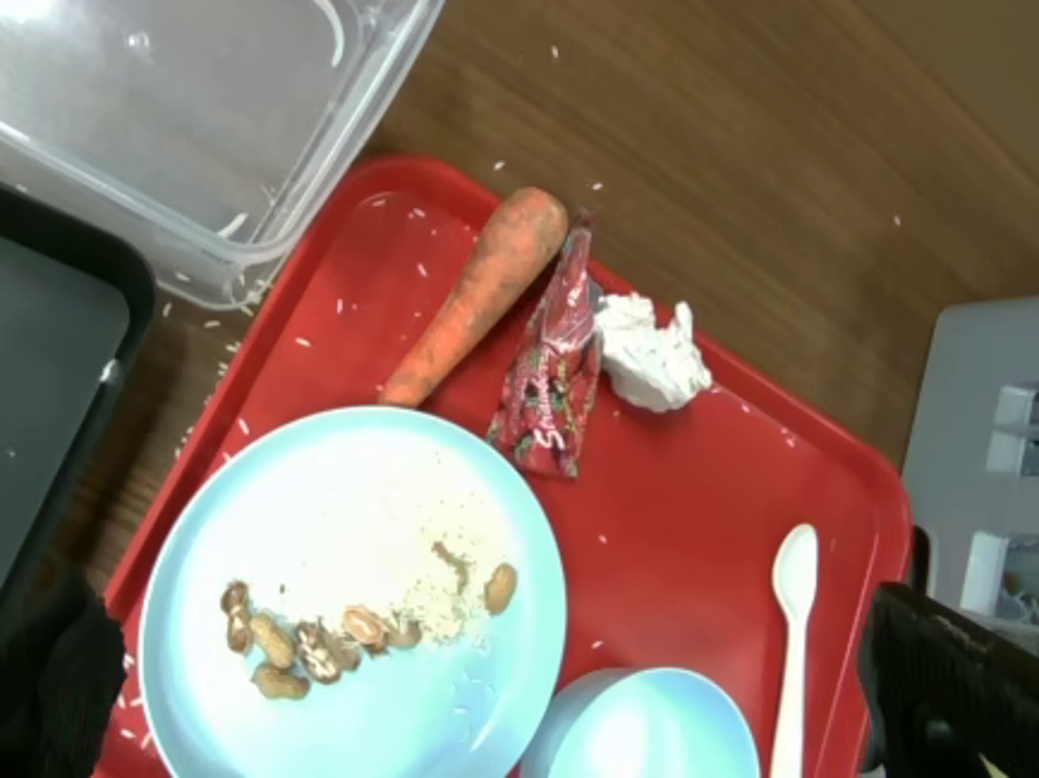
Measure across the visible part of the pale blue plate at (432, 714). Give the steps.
Real size ≈ 18.1 cm
Opposite edges: (149, 592), (563, 592)
Size in pixels = 563 − 149 = 414 px
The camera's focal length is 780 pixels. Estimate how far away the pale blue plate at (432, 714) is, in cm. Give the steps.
Distance = focal length × real size ÷ size in pixels = 780 × 18.1 ÷ 414 = 34.1 cm
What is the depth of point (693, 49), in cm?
48.3
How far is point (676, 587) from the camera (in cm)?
41.9
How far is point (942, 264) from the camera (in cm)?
55.6
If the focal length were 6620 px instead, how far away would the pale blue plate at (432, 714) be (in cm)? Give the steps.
Distance = focal length × real size ÷ size in pixels = 6620 × 18.1 ÷ 414 = 289.4 cm
